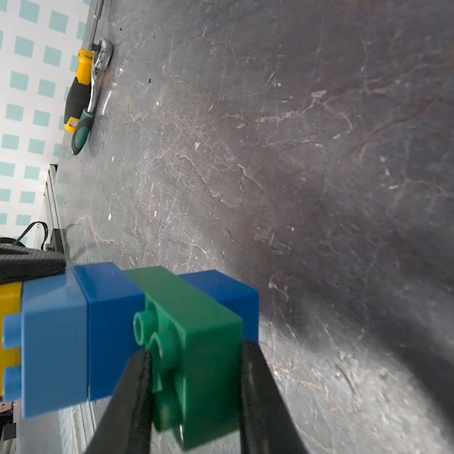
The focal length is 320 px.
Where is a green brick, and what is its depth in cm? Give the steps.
Position in the image: (203, 338)
Opposite edges: (152, 361), (241, 348)
Size in the image = sqrt((241 - 152)^2 + (361 - 348)^2) = 90 px
True size ≈ 2.4 cm
Distance from the camera = focal length * true size / size in the image = 320 * 2.4 / 90 = 8.5 cm
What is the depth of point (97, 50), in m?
0.389
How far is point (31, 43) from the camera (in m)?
0.596
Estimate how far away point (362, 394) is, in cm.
10.6
